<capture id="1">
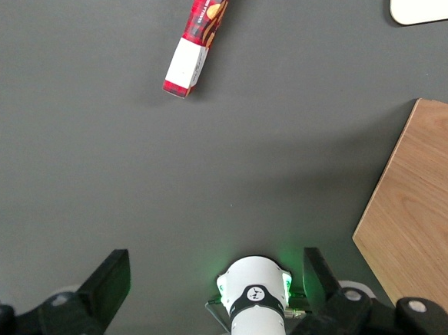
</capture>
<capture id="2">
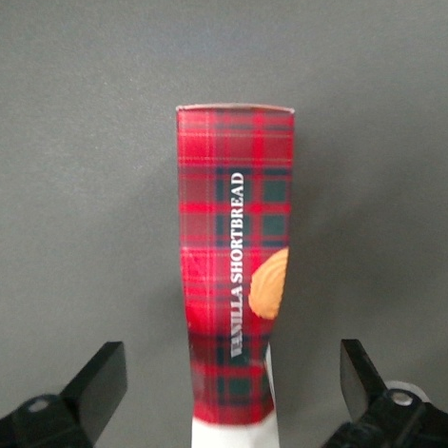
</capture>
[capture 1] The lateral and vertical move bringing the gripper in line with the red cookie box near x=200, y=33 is 4.2cm left and 19.1cm up.
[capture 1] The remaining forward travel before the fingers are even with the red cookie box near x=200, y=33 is 34.3cm.
